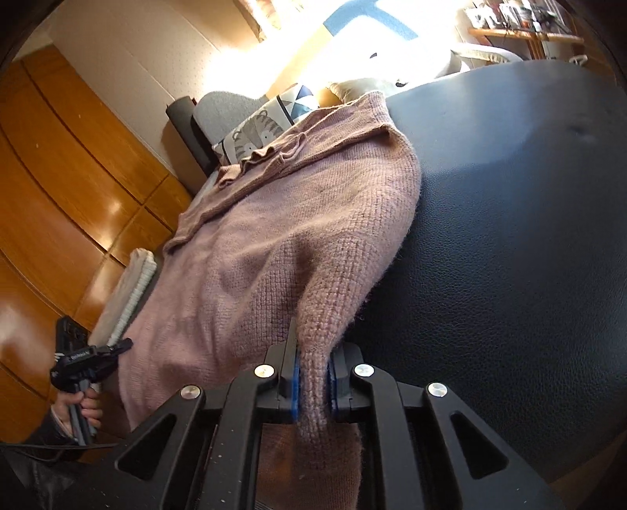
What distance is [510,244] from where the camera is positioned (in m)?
0.105

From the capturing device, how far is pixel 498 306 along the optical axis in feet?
0.305

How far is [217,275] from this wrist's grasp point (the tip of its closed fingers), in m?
0.149

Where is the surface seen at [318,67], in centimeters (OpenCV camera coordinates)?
(2.9, -79.3, 75.9)

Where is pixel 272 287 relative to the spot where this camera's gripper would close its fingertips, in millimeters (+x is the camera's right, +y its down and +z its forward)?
(-29, -17, 45)

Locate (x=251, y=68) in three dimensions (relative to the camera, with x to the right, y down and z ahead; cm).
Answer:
(-27.1, -87.9, 82.4)

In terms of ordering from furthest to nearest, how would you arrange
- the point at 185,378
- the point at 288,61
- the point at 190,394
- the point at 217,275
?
the point at 288,61 > the point at 217,275 > the point at 185,378 > the point at 190,394

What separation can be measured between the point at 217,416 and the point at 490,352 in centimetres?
11.6

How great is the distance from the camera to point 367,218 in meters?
0.140

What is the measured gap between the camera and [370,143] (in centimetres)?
24.7

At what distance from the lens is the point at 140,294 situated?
1.307 feet

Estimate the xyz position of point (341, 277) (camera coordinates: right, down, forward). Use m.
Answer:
(0.016, 0.008, 0.122)

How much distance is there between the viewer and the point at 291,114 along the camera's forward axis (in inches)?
31.10

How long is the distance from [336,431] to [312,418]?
0.014m

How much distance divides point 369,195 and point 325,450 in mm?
155

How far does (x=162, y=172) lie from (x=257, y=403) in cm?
164.2

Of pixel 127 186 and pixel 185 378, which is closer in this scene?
pixel 185 378

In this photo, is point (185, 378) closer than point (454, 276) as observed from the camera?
No

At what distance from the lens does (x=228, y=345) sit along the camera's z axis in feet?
0.558

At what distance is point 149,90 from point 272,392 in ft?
5.417

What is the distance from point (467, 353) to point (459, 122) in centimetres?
24.5

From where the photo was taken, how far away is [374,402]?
0.064m

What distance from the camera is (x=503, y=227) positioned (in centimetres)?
11.4

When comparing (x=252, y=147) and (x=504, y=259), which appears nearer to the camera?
(x=504, y=259)

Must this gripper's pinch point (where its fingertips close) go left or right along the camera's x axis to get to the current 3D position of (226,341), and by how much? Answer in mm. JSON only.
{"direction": "left", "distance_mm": 67}

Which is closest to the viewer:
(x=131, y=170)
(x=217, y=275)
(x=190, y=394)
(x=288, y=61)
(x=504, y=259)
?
(x=190, y=394)

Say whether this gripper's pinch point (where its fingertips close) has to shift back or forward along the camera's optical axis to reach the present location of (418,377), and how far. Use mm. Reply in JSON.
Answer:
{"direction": "back", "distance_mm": 27}
